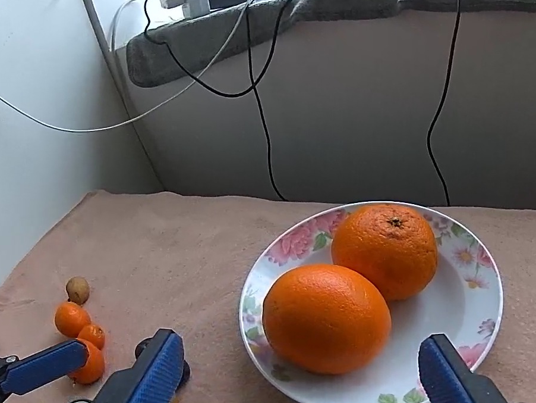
For a vector drawn from the large orange seen at <327, 319> to the small brown fruit seen at <76, 287> in image coordinates, does its horizontal component point left or right?

Left.

When painting this scene from back to front, would the large orange seen at <327, 319> be painted before the small brown fruit seen at <76, 287>?

No.

If the arm drove the camera straight at either of the large orange seen at <327, 319> or the small brown fruit seen at <76, 287> at the same speed, which would leave more time to stop before impact?

The small brown fruit.

Laying a cloth over one half of the frame, right or left, which half leaves the small brown fruit seen at <76, 287> uncovered?

Right.

Turning the photo upside down by spinning it 180 degrees, on which side would the floral white plate seen at <462, 306> appear, left or right?

Left.

